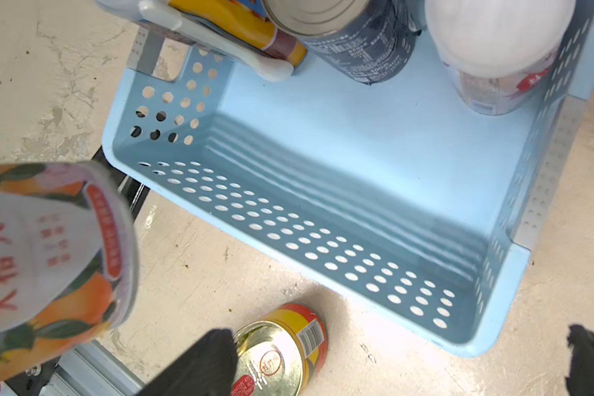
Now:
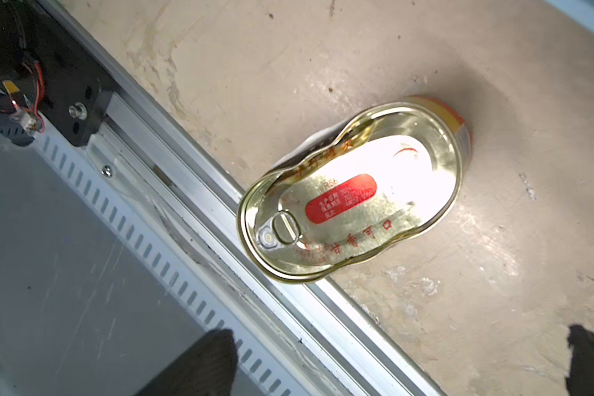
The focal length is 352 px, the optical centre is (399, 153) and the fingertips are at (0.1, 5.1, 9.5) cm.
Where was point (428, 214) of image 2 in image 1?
out of view
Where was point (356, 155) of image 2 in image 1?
[238, 363]
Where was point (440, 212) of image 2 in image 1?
[294, 394]
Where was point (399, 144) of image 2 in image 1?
[264, 349]
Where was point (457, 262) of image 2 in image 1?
out of view
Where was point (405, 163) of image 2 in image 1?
[269, 362]
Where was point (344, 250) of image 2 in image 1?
out of view
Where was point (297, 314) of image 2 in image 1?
out of view
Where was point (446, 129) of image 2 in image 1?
[290, 332]
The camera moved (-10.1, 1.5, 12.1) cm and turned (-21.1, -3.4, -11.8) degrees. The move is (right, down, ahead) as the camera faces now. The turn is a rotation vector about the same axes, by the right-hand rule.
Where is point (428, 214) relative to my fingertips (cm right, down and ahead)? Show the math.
Match in image 1: out of view, so can't triangulate
Depth ≈ 18.1 cm
Right of the camera ≈ 1.5 cm
Down from the camera ≈ 2.9 cm
From the fingertips = (right, down, depth) - fingertips = (1.5, 2.9, 18.1) - (0.1, 5.1, 9.5) = (1.4, -2.2, 8.6) cm
Is that point where the fingertips would close? no
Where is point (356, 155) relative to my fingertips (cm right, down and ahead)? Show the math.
Match in image 1: (238, 363)
Lens distortion: small
Corrected for the turn = (238, 363) rotated by (21.1, 3.4, 11.8) degrees = (258, 182)
Shift in x = 258 - 356 = -98 px
Pixels from centre = 258 - 399 = -141 px
Depth = (focal length × move right - pixels from centre × move ahead) / shift = (352 × (-10.1) - (-141) × 12.1) / (-98) = (-3555.2 - (-1706.1)) / (-98) = -1849.1 / (-98) = 18.9 cm
Right of the camera = (x - centre x) × depth / focal length = (356 - 399) × 18.9 / 352 = -2.3 cm
Down from the camera = (y - centre y) × depth / focal length = (155 - 153) × 18.9 / 352 = 0.1 cm
From the fingertips = (right, down, depth) - fingertips = (-2.3, 0.1, 18.9) - (0.1, 5.1, 9.5) = (-2.4, -5.0, 9.4) cm
Is that point where the fingertips would close? no
